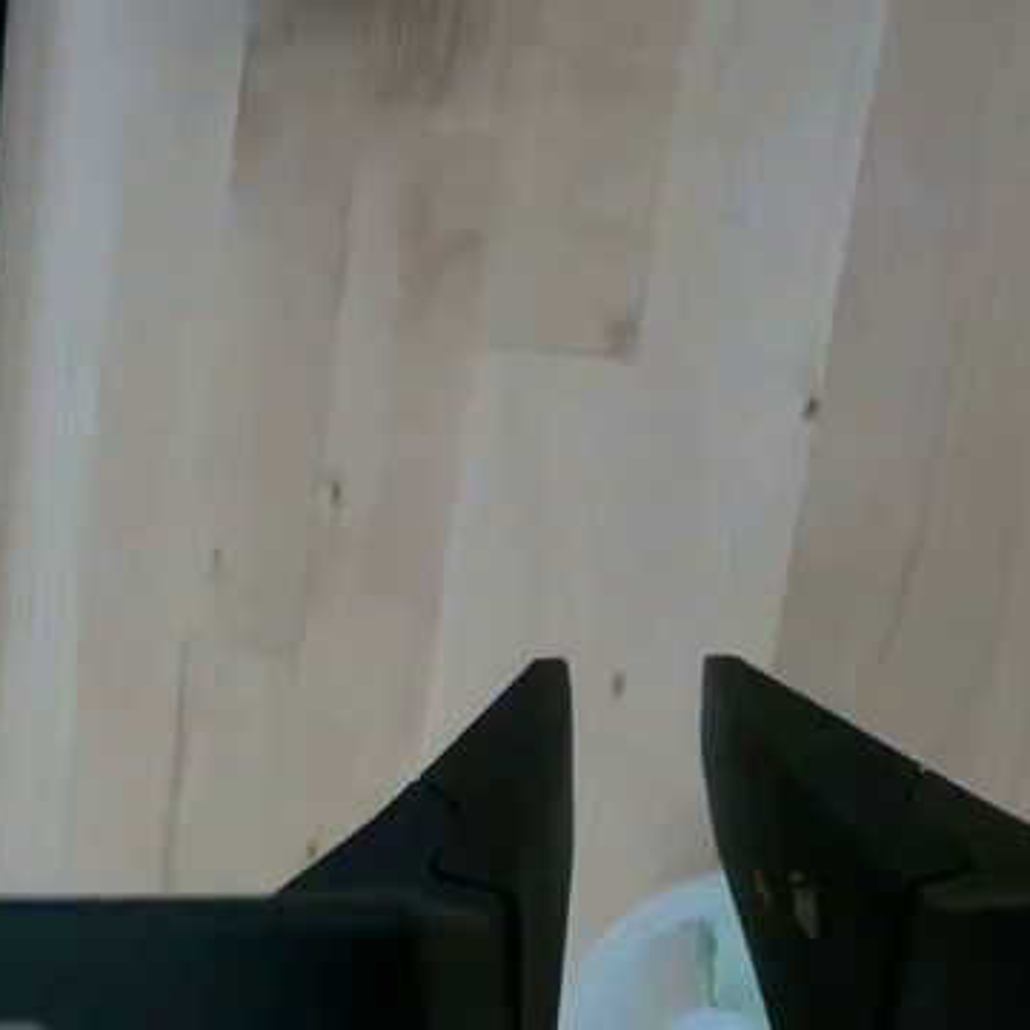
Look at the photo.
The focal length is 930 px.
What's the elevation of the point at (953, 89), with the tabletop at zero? Its height is 0.000 m.
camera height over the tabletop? It's 0.224 m up.
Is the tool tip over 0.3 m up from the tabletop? Nope.
